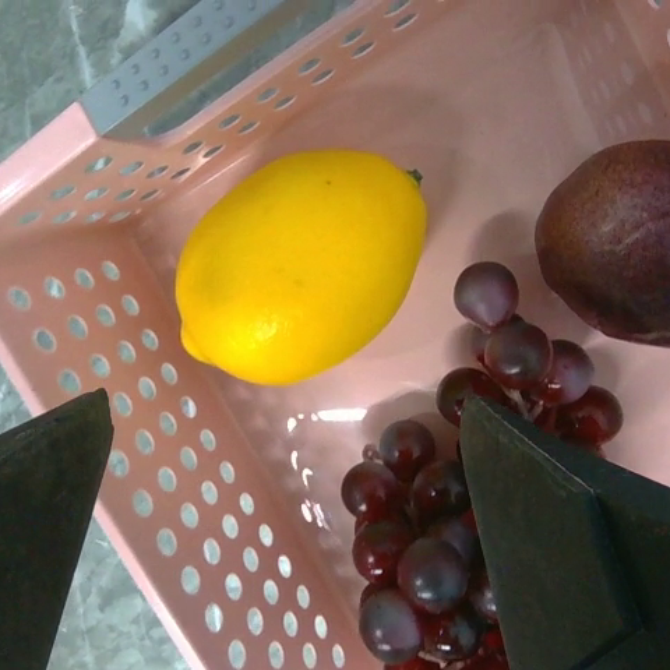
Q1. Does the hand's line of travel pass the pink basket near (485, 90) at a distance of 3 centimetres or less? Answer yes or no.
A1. no

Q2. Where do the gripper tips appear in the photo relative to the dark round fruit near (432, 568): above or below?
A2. above

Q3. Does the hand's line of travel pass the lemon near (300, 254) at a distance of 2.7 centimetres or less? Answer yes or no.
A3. yes

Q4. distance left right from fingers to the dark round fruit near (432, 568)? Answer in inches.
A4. 1.6 right

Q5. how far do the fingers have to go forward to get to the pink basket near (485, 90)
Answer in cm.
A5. 10.8

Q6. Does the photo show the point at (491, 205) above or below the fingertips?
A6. above

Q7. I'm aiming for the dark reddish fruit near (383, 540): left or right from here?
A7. right

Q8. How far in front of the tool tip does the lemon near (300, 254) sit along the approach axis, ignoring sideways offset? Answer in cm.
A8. 4.2

